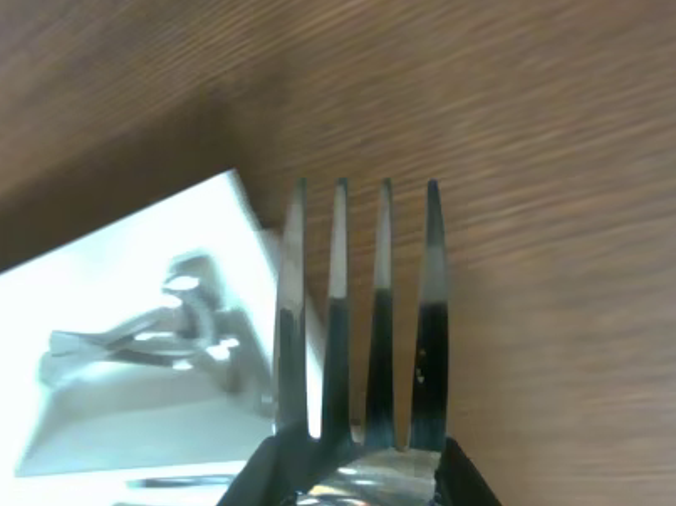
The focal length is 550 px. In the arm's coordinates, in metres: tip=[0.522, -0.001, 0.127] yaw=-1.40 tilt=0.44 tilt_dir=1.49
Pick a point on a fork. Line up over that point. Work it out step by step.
Fork: at (378, 488)
Going straight down, the gripper lands at: (354, 462)
Offset right in the image ~ 0.006 m
Offset up in the image ~ -0.002 m
Image right, in the arm's axes = (cos(yaw), sin(yaw)) = (cos(-1.40), sin(-1.40)) = (0.170, -0.985)
Image up, in the arm's axes = (-sin(yaw), cos(yaw)) = (0.985, 0.170)
Move = offset right * image right + offset up * image up = 0.006 * (0.170, -0.985) + (-0.002) * (0.985, 0.170) = (-0.001, -0.006) m
New position = tip + move = (0.522, -0.001) + (-0.001, -0.006) = (0.521, -0.007) m
Distance to move = sqrt((-0.001)**2 + (-0.006)**2) = 0.006 m
Lined up before the move (within 0.02 m)? 0.006 < 0.02, so yes
